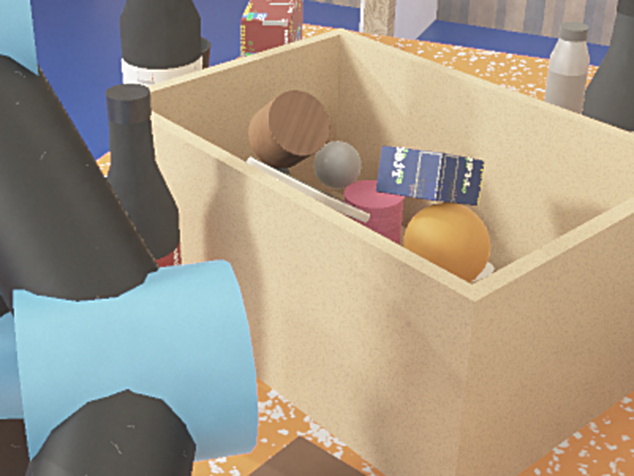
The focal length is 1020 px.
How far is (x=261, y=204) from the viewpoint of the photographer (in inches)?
27.48

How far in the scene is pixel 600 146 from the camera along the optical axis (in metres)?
0.779

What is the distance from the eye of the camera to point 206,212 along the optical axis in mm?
756

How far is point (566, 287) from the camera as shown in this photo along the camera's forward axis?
64.2 centimetres

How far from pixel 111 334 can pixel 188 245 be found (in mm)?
371

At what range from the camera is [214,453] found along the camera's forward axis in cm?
45.1

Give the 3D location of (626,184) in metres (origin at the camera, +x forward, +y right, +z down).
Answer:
(0.773, 0.230, -0.040)

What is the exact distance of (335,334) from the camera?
68.4cm

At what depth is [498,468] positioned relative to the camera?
67.7 centimetres

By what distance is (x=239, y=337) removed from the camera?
43.3 cm

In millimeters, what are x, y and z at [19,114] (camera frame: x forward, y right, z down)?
(446, -133, -55)

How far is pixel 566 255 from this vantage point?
0.626 m

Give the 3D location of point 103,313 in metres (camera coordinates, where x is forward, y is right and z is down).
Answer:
(0.428, -0.091, 0.032)
